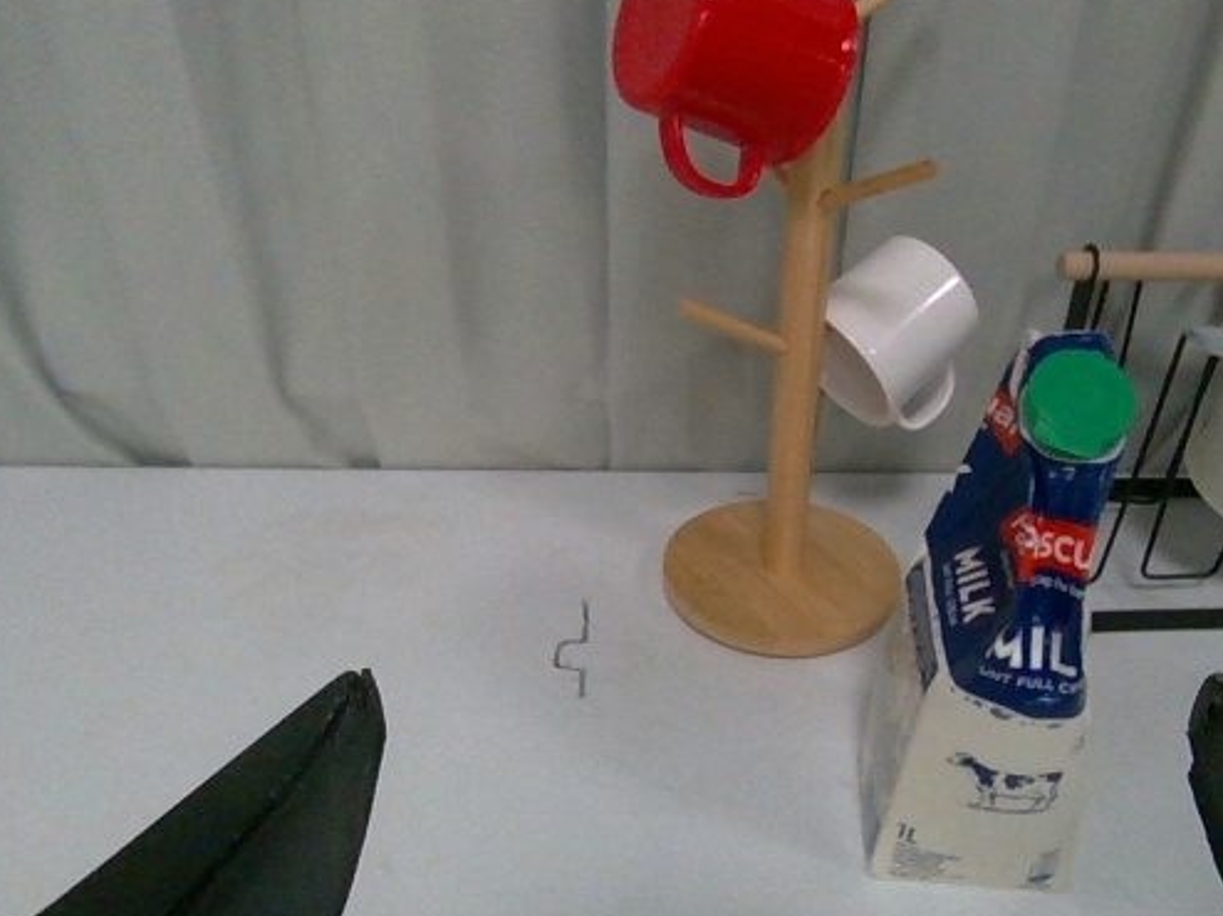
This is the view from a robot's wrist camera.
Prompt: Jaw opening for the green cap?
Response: That'd be about 1.2 in.

